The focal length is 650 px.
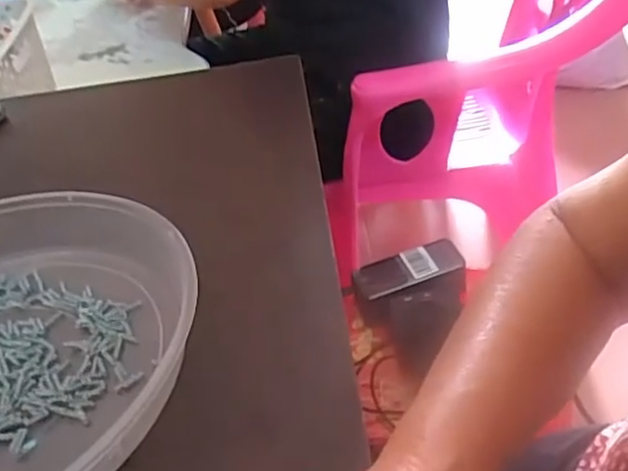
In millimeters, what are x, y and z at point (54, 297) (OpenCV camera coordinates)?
(-152, 37, 412)

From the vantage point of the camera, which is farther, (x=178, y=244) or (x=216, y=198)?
(x=216, y=198)

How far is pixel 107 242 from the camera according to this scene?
44.2 centimetres

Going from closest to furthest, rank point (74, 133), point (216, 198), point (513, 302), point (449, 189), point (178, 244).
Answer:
point (513, 302) → point (178, 244) → point (216, 198) → point (74, 133) → point (449, 189)

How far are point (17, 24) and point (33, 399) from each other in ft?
2.096

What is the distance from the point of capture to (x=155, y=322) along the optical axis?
0.383 m

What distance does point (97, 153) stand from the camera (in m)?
0.568

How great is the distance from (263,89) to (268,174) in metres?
0.111

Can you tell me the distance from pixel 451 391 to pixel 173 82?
1.505 ft

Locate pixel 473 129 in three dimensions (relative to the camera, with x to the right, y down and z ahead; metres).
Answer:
(0.299, -0.197, 1.182)

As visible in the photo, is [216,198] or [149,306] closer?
[149,306]

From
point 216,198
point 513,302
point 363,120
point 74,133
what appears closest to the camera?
point 513,302

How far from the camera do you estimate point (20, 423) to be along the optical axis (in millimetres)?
343

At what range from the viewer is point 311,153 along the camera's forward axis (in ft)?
1.689

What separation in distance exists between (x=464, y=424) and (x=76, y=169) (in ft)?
1.400

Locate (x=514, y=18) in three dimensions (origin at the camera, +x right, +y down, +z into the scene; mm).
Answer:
(359, -388, 1121)

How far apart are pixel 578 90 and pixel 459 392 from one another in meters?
1.784

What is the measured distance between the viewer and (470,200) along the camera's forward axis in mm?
1067

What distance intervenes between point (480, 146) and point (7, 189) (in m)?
0.690

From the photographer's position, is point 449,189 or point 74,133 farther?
point 449,189

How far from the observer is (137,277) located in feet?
1.353

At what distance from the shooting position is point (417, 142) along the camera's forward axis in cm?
92.3

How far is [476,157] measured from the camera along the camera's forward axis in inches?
39.87
